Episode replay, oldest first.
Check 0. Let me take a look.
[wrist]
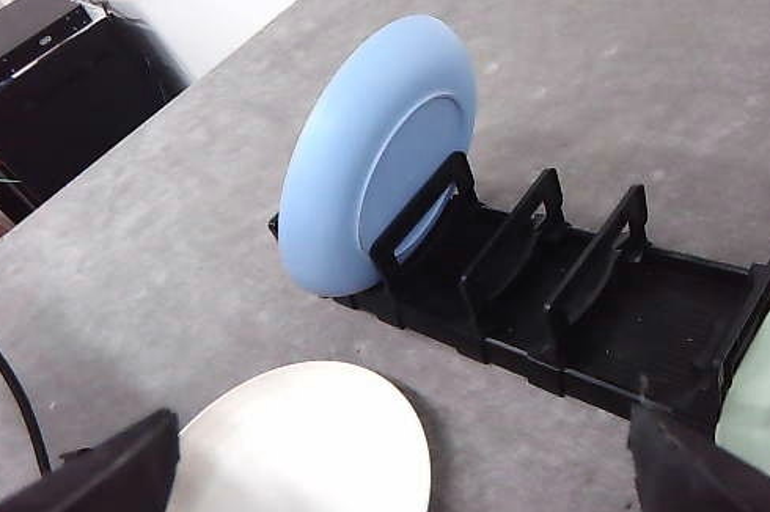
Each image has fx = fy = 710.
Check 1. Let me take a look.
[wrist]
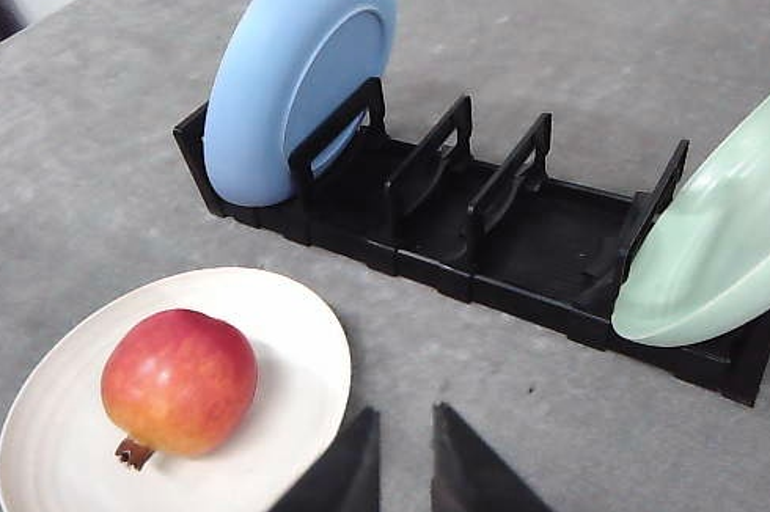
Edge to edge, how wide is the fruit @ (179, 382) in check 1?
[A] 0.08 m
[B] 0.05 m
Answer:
A
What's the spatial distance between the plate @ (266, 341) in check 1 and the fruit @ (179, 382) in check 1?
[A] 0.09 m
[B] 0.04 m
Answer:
A
